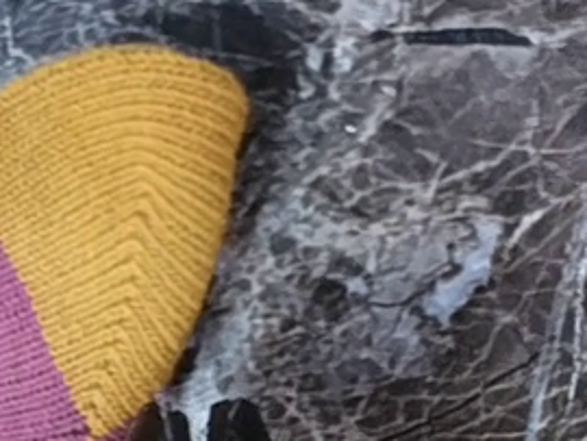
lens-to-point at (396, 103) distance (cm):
9.8
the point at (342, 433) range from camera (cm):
10.3
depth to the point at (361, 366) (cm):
10.2
